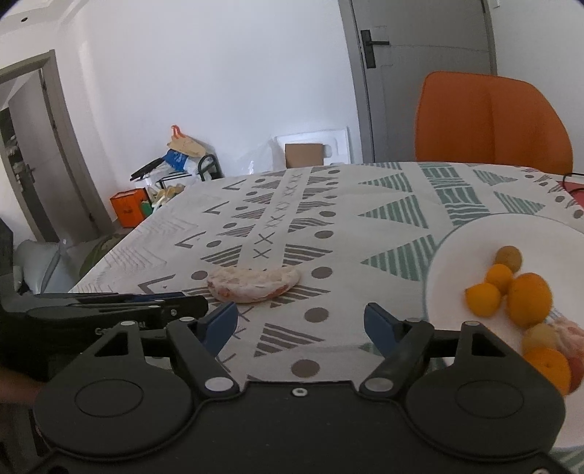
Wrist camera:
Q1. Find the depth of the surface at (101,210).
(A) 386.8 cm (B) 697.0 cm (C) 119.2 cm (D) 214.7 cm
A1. (D)

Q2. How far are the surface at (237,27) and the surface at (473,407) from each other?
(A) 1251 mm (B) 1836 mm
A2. (B)

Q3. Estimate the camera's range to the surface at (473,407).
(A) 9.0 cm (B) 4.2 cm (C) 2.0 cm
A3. (B)

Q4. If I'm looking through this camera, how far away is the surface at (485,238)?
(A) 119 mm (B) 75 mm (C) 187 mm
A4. (C)

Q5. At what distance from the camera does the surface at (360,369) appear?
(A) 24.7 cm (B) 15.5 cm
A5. (B)

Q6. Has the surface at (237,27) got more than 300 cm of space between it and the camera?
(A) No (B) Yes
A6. (A)

